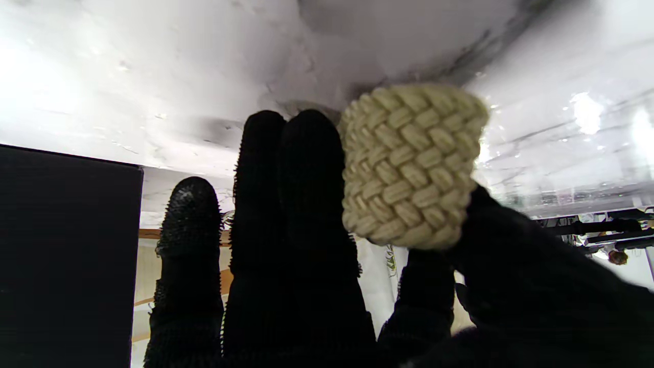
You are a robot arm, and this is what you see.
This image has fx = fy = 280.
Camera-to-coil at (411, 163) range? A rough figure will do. 7 cm
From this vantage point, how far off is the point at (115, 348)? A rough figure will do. 13 cm
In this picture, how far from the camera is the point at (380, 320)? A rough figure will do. 127 cm
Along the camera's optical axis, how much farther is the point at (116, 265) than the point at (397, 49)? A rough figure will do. 6 cm
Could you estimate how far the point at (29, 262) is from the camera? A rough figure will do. 11 cm
